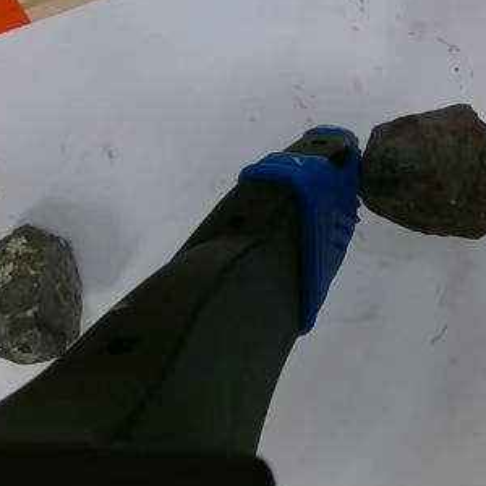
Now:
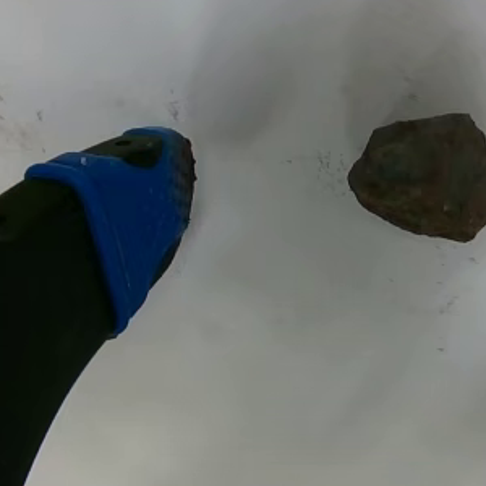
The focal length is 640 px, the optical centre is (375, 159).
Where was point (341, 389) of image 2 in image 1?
[282, 405]
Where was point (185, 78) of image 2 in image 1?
[116, 120]
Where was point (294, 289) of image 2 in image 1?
hidden
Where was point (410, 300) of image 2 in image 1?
[334, 308]
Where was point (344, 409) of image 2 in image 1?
[287, 425]
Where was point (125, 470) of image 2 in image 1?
out of view
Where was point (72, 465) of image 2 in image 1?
out of view
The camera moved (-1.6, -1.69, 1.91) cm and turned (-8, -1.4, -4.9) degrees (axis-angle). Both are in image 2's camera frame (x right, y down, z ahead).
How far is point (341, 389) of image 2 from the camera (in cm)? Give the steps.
Match in image 1: (282, 405)
Lens distortion: small
Without the rotation = (282, 405) rotated by (8, 1.4, 4.9) degrees = (285, 299)
Shift in y = 299 − 389 = -90 px
Pixels from centre = 299 − 159 = 140 px
Depth = (focal length × move down − pixels from centre × move ahead) ÷ shift = (640 × (-1.69) − 140 × 1.91) ÷ (-90) = (-1081.6 − 267.4) ÷ (-90) = -1349 ÷ (-90) = 15.0 cm
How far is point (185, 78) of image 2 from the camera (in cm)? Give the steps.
Match in image 1: (116, 120)
Lens distortion: small
Without the rotation = (116, 120) rotated by (8, 1.4, 4.9) degrees = (137, 8)
Shift in y = 8 − 78 = -70 px
Pixels from centre = 8 − 159 = -151 px
Depth = (focal length × move down − pixels from centre × move ahead) ÷ shift = (640 × (-1.69) − (-151) × 1.91) ÷ (-70) = (-1081.6 − (-288.41)) ÷ (-70) = -793.19 ÷ (-70) = 11.3 cm
